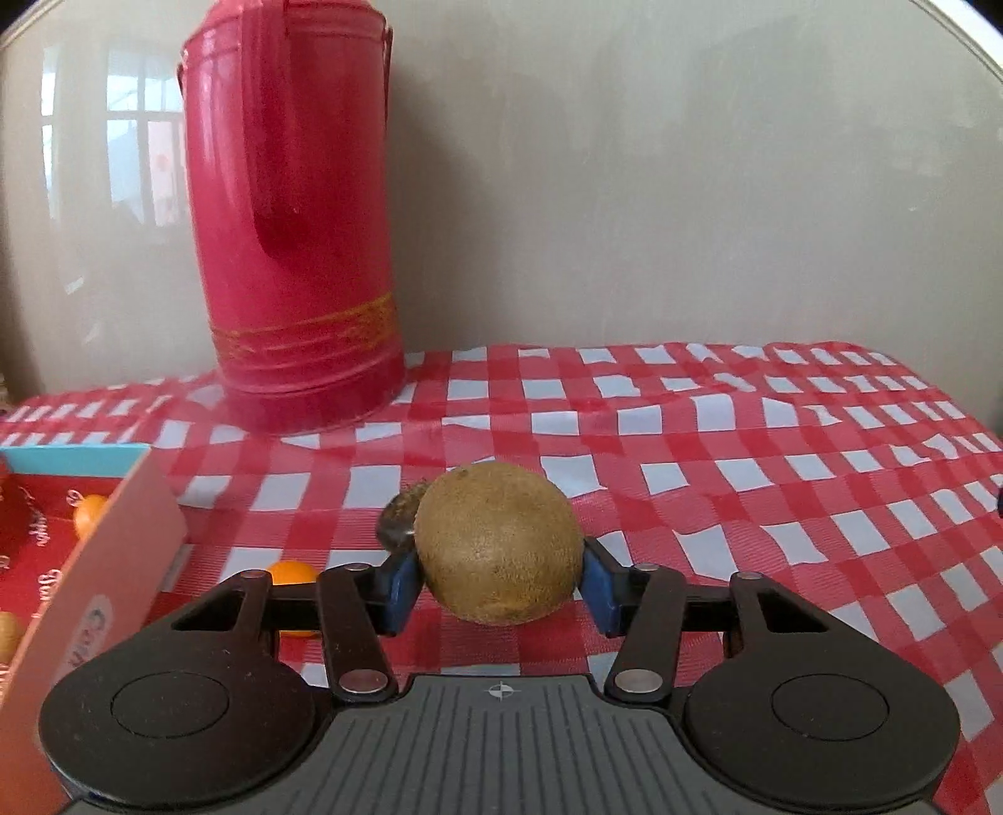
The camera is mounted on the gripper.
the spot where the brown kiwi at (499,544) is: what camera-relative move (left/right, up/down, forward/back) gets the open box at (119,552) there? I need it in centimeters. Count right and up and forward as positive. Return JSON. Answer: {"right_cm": 16.6, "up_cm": 2.4, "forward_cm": -3.3}
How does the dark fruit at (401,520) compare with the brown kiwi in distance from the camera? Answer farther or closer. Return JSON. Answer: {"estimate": "farther"}
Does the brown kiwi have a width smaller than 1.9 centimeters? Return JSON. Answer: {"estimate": false}
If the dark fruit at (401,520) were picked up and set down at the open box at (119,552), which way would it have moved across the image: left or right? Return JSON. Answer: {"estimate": "left"}
